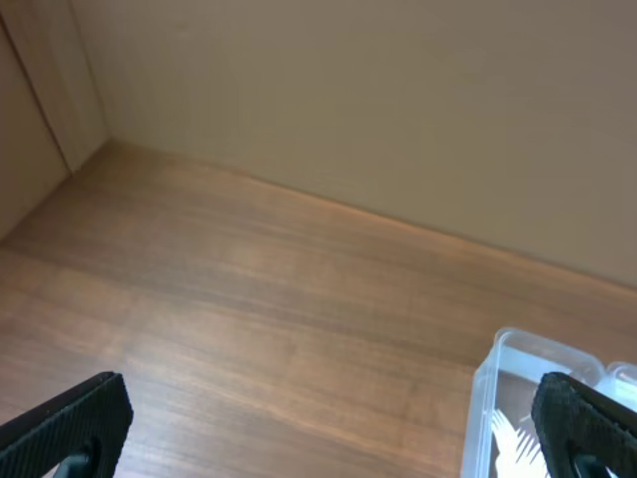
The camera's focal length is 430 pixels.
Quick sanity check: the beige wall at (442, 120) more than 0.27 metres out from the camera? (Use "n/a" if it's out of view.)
Yes
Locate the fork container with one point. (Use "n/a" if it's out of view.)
(508, 385)
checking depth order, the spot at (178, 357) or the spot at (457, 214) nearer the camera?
The spot at (178, 357)
